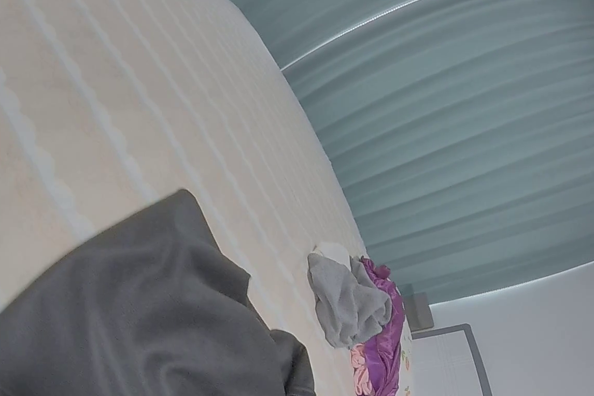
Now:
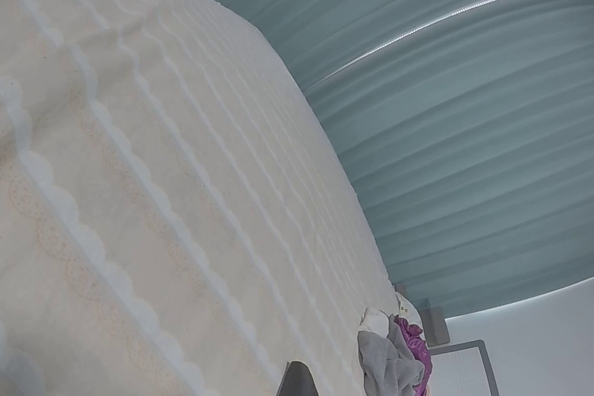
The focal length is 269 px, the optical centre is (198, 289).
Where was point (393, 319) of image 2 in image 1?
[357, 259]
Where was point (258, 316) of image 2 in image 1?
[131, 131]
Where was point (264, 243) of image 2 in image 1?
[162, 95]
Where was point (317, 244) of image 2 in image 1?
[252, 145]
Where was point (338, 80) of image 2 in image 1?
[318, 58]
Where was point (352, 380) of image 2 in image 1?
[293, 288]
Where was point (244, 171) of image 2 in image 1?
[157, 50]
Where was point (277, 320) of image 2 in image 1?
[161, 150]
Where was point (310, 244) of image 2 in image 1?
[239, 137]
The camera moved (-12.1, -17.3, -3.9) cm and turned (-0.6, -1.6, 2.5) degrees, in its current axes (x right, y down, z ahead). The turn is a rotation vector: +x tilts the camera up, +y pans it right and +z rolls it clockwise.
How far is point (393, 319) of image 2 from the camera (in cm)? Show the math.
Same point in image 1: (357, 259)
Lens distortion: too large to triangulate
Depth by eye ≈ 61.7 cm
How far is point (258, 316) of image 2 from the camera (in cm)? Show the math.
Same point in image 1: (131, 131)
Lens distortion: too large to triangulate
Depth by eye ≈ 26.2 cm
